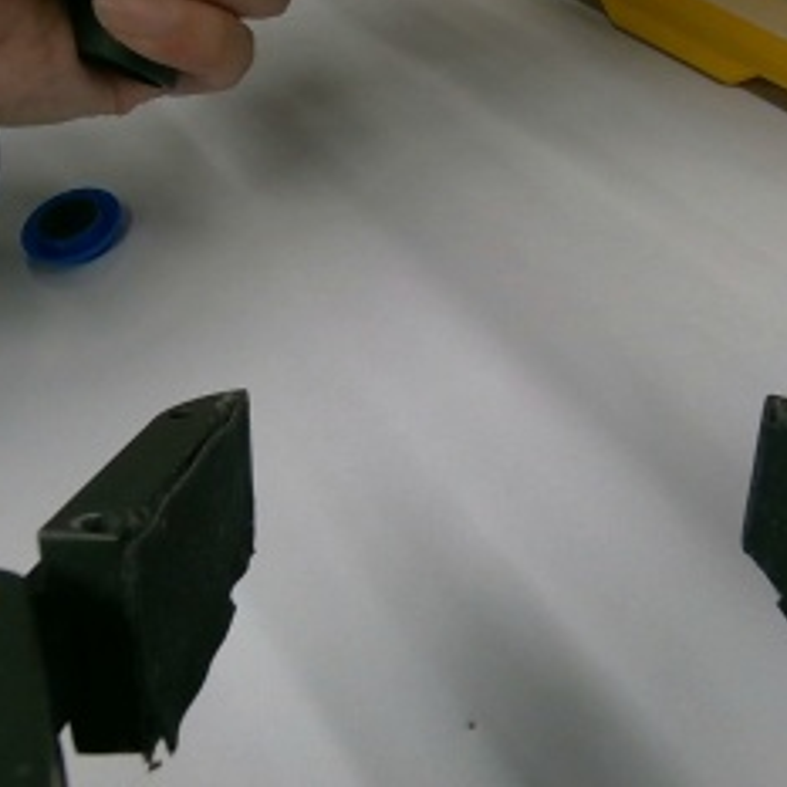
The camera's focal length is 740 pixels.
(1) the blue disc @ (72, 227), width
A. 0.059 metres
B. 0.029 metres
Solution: B.
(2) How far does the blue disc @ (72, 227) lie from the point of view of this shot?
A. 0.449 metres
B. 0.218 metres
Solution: B.
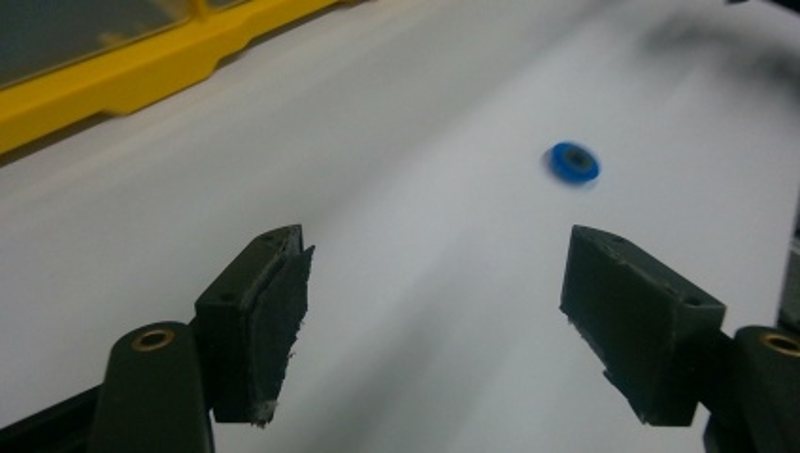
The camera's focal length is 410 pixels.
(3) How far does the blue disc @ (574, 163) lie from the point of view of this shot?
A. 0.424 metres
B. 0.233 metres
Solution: B.
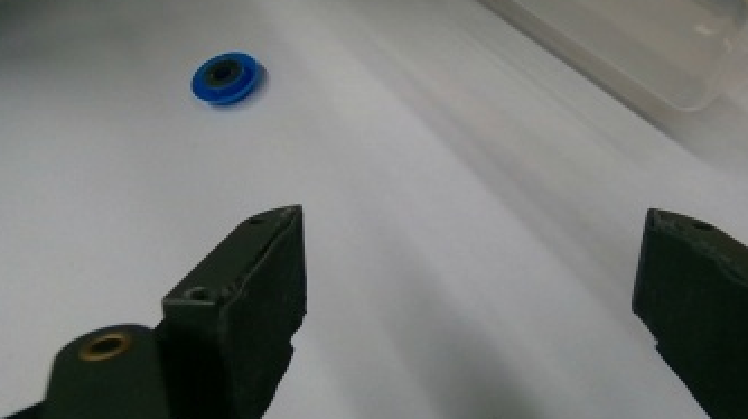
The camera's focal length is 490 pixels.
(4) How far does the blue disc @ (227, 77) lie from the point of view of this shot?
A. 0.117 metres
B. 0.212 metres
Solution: B.
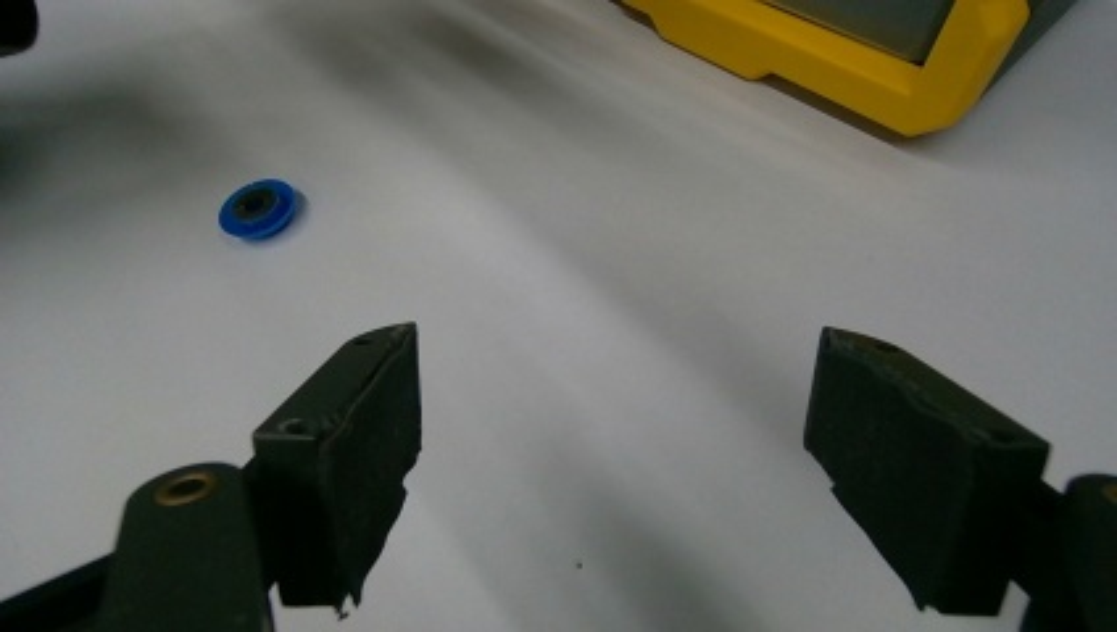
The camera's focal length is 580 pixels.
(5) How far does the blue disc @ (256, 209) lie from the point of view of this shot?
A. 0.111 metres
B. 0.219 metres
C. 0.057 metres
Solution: B.
